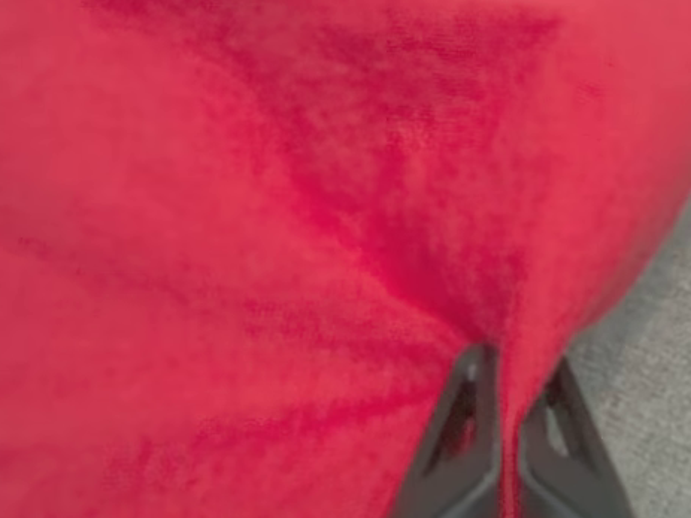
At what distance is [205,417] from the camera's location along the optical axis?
0.12 meters

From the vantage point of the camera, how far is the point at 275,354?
0.12 meters

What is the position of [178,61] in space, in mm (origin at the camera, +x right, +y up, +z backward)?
(-29, 35, -142)

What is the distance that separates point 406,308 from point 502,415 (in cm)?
3.3

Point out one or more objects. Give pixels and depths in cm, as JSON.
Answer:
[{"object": "red garment", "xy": [20, 263], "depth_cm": 13.2}]

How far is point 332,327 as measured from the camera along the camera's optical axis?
0.12 meters

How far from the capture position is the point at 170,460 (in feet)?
0.37

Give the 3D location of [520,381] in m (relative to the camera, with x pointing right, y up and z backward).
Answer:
(0.021, -0.015, -0.087)

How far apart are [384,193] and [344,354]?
0.086 feet

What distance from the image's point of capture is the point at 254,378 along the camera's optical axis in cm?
11.7

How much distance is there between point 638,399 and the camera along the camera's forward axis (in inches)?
4.41

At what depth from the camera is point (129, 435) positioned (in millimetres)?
115

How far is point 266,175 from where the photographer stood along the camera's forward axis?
5.16 inches

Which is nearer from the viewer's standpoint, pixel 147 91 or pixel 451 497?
pixel 451 497

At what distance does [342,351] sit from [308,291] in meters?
0.01
